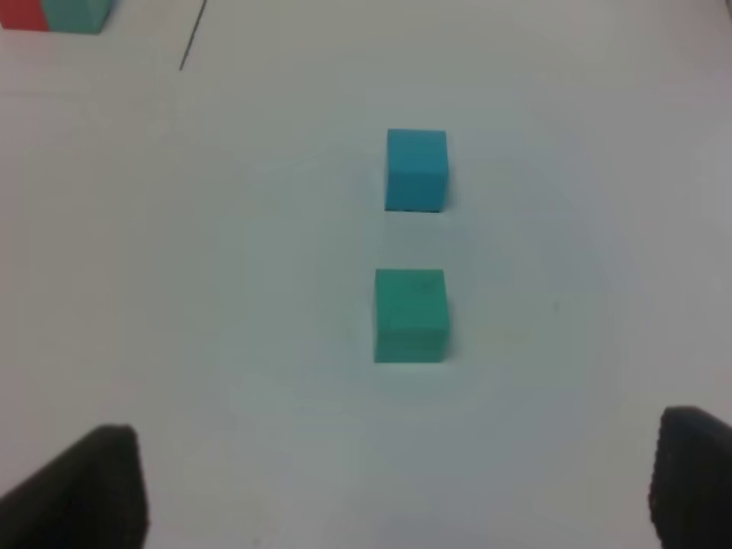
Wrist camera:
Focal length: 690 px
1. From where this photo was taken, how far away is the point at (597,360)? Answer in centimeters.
40.5
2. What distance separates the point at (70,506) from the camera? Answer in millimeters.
94
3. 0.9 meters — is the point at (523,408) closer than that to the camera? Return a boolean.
True
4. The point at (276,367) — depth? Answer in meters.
0.389
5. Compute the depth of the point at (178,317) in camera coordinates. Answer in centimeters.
40.5
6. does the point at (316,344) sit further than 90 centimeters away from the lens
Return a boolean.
False
